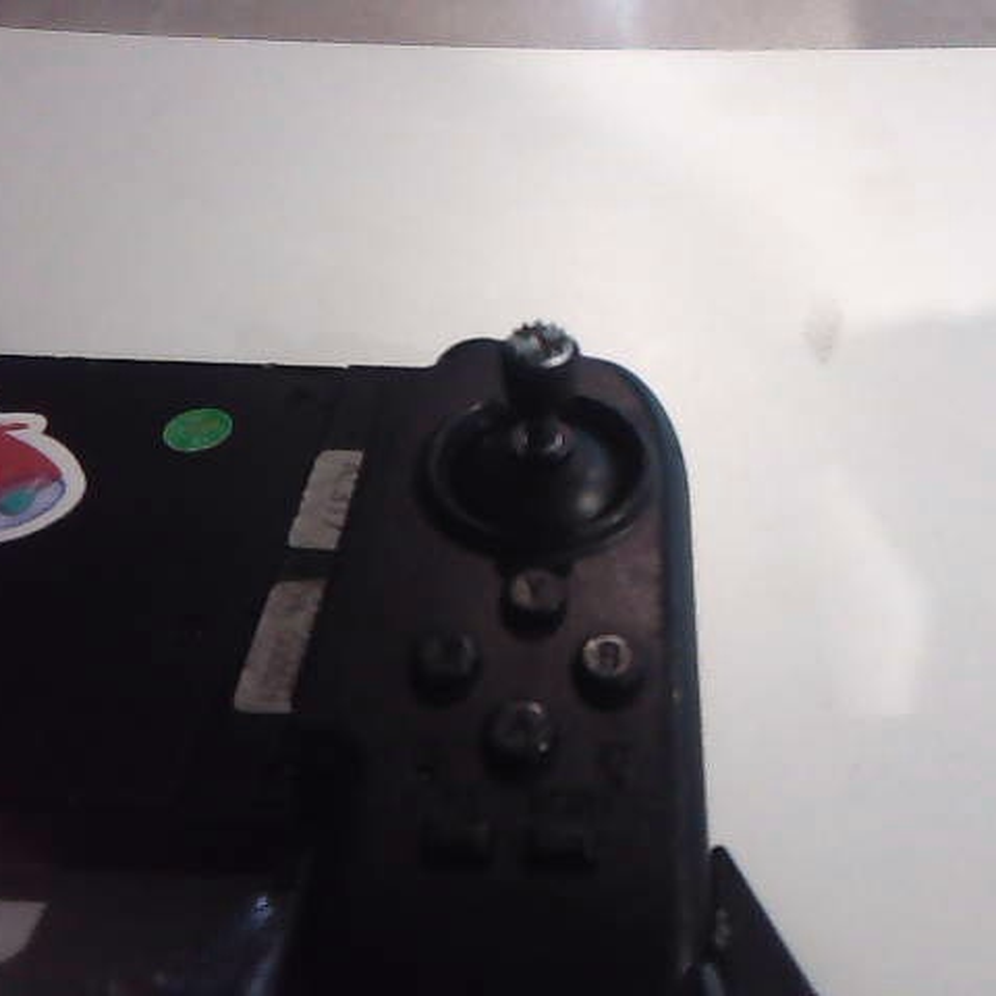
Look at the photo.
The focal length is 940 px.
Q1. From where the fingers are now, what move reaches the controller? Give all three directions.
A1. left: 2.0 cm, up: 0.9 cm, forward: 2.6 cm

